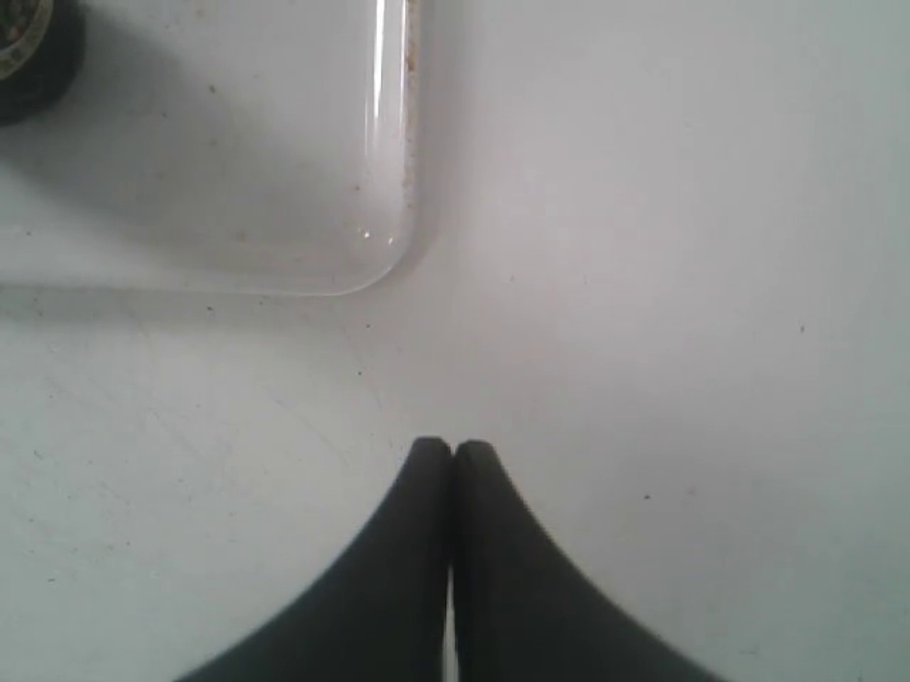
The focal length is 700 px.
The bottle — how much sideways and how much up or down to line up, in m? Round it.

0.12 m to the left, then 0.08 m up

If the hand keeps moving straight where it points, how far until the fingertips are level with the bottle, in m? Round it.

0.12 m

